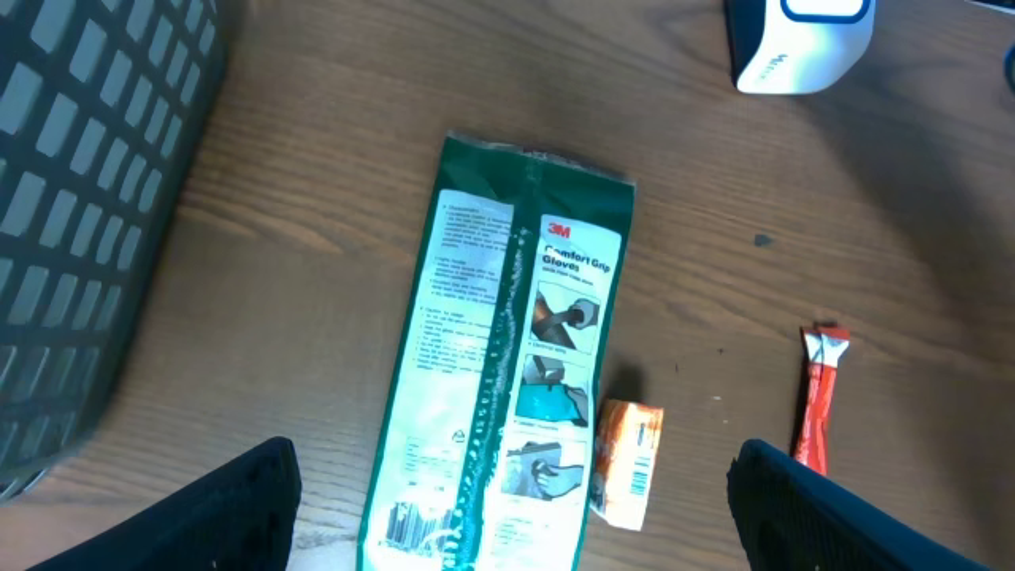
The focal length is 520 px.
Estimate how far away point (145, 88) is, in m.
0.269
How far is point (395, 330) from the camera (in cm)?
36.3
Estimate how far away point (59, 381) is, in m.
0.262
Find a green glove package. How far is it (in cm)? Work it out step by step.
Pixel: (478, 498)
Opposite edges: (400, 350), (596, 388)
Size in the image = √((596 - 400)² + (388 - 350)²) = 200 px
True size ≈ 12.9 cm
Distance from the camera = focal length · true size / size in the image = 520 · 12.9 / 200 = 33.5 cm
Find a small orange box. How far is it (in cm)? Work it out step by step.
Pixel: (628, 433)
Opposite edges: (611, 524), (635, 402)
Size in the image = √((635 - 611)² + (524 - 402)²) = 124 px
True size ≈ 7.5 cm
Distance from the camera = focal length · true size / size in the image = 520 · 7.5 / 124 = 31.5 cm
